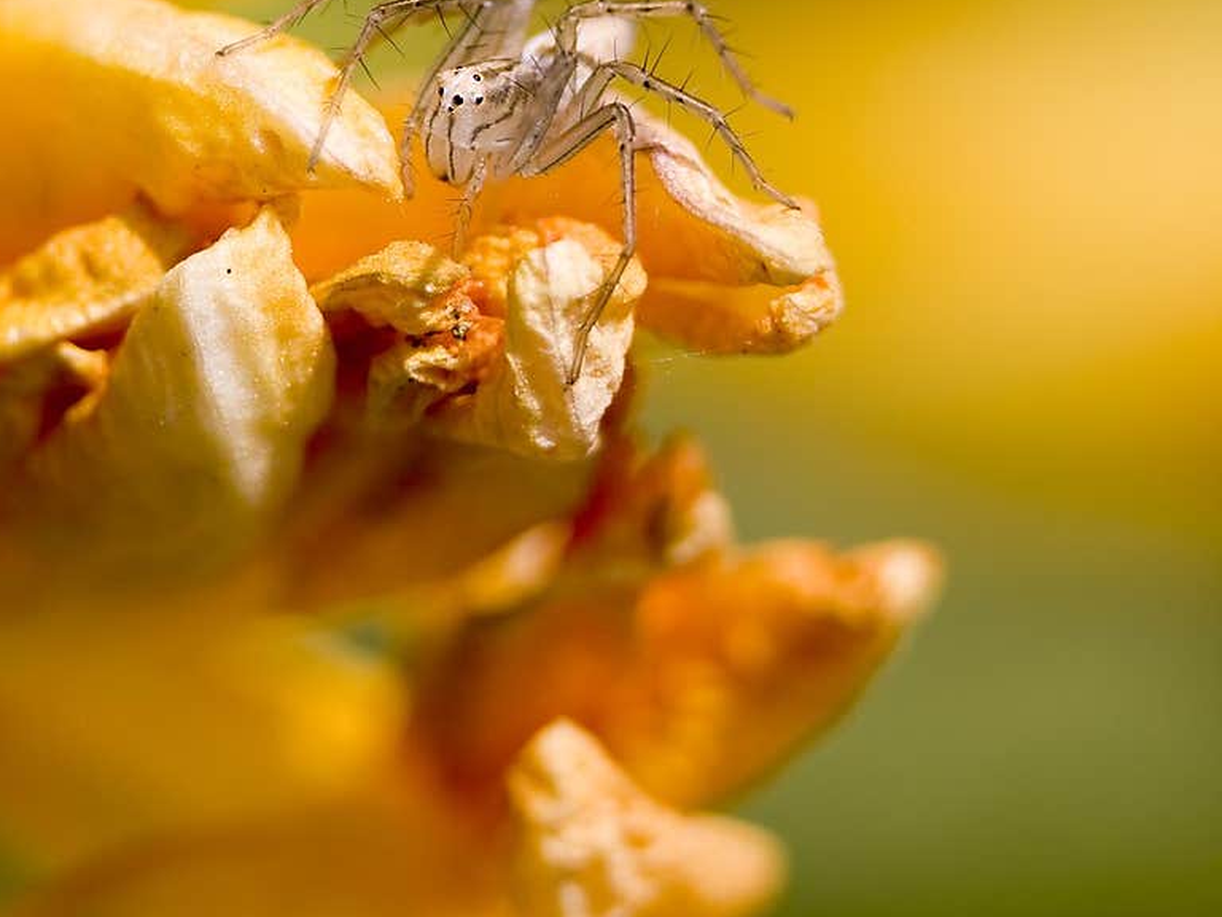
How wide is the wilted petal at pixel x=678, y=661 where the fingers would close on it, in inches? 0.2 inches.
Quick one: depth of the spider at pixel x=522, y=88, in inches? 4.2 inches.
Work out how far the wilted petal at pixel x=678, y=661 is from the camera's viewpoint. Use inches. 4.5 inches.
